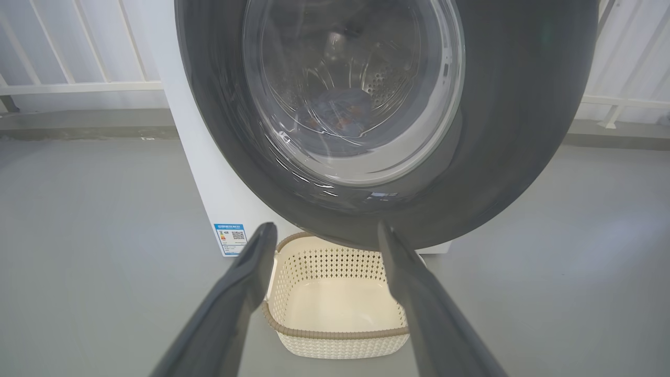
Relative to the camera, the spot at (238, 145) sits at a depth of 0.424 metres.
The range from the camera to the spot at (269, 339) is 0.492 metres.
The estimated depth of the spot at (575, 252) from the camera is 0.676 metres.
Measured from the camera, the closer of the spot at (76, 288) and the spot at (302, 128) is the spot at (302, 128).
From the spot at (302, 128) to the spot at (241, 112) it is 0.105 metres.
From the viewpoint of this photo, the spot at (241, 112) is 0.406 metres away.
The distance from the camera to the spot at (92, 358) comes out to 0.439 metres.
